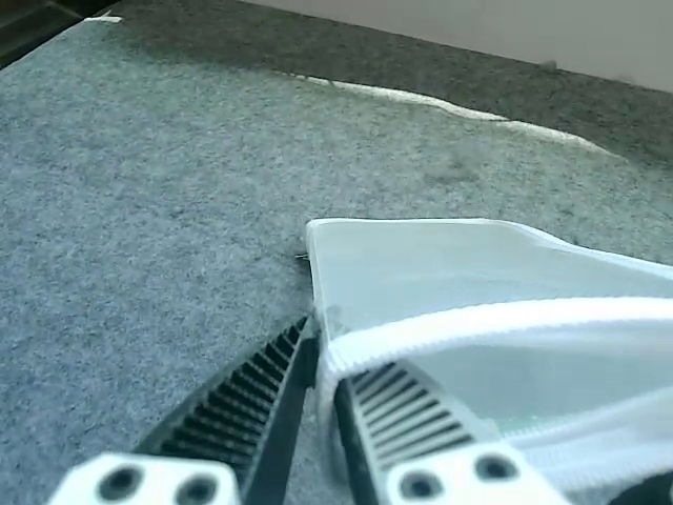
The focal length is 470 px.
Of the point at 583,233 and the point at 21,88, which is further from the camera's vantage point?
the point at 21,88

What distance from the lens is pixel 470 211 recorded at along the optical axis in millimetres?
315

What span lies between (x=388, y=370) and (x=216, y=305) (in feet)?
0.60

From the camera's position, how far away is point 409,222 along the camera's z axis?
0.965 feet

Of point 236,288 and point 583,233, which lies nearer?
point 236,288

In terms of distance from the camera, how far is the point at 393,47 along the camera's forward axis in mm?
441

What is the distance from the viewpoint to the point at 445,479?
0.238 feet

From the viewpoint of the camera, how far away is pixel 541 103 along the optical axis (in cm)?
39.1

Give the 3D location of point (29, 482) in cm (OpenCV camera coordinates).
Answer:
(-13.7, 10.3, 21.1)

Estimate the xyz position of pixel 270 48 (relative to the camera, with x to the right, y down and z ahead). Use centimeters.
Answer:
(-6.1, -18.7, 44.2)

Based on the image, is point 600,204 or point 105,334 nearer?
point 105,334

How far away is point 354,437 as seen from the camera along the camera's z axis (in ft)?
0.30

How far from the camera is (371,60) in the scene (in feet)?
1.41

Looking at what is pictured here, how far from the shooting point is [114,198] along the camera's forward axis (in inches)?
12.75

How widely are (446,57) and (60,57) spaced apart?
0.35 metres

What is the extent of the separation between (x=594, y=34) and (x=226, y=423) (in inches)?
17.06

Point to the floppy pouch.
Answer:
(453, 269)

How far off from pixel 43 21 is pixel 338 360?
1.699ft
